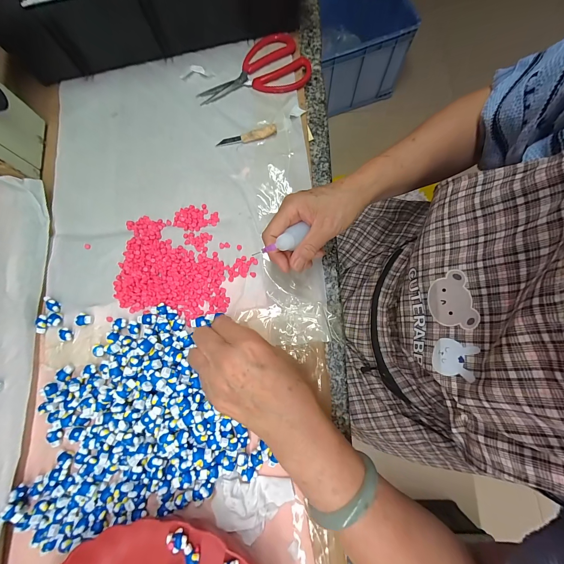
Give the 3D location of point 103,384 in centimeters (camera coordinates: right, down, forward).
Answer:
(-20.8, 11.9, 30.5)

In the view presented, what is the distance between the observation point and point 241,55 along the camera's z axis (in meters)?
0.414

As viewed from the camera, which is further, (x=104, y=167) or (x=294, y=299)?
(x=104, y=167)

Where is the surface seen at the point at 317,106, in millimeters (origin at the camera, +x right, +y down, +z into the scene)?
(52, -259, 389)

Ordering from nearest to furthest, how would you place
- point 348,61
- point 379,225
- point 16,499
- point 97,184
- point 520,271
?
point 520,271 < point 16,499 < point 97,184 < point 379,225 < point 348,61

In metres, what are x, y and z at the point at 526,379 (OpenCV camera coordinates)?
(0.162, 0.064, 0.175)

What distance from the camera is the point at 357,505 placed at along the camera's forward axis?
0.200 meters

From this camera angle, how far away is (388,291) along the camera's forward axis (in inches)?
15.39

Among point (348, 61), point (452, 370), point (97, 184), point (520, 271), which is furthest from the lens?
point (348, 61)

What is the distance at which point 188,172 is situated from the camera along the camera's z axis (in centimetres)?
36.1

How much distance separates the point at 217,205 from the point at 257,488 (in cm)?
33.3

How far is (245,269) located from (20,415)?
0.310 meters

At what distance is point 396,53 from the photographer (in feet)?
3.565

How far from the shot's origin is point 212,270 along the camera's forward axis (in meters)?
0.329

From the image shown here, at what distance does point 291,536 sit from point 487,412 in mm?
230

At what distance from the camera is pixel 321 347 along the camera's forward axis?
31.0 cm

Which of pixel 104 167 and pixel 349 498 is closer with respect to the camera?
pixel 349 498

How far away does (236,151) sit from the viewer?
0.367m

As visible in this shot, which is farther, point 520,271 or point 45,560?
point 45,560

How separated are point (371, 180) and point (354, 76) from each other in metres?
1.155

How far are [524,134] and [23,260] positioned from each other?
1.874ft

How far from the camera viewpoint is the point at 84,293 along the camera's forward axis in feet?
1.110

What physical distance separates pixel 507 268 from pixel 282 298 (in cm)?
21.1
